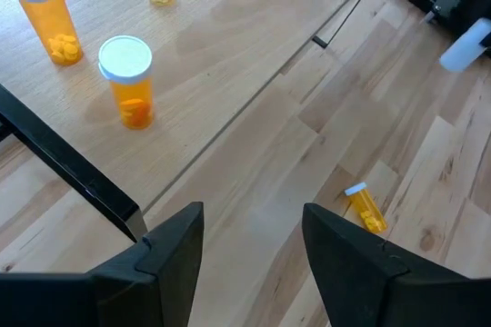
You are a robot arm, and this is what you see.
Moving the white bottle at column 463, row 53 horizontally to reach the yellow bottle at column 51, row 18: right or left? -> Left
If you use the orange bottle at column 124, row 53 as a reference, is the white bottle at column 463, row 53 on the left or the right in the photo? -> Right
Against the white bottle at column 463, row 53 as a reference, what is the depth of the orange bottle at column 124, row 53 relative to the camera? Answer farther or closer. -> Closer
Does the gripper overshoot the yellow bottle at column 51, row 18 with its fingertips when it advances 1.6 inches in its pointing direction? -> No
